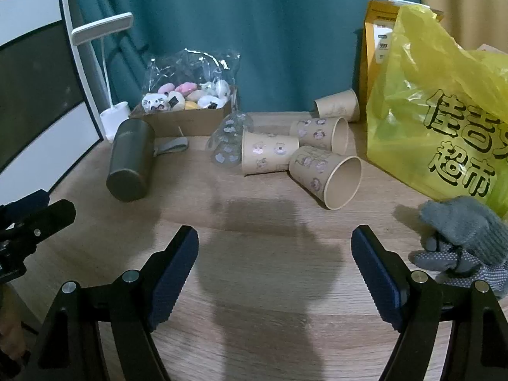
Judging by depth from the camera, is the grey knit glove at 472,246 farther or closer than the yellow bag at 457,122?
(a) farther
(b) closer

(b)

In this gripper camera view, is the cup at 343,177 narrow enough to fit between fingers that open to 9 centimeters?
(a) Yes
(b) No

(a)

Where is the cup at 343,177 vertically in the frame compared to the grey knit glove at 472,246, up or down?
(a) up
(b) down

(a)

